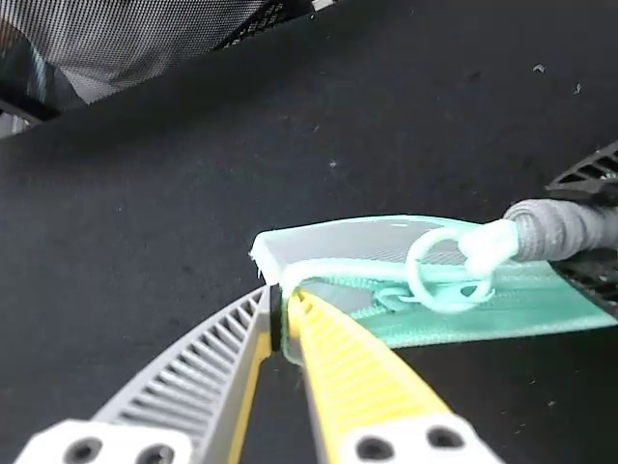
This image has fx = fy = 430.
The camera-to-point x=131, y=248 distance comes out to 44 centimetres.
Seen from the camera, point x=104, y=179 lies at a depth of 50 centimetres.
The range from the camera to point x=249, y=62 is 50 centimetres.
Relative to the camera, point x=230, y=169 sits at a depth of 44 centimetres.
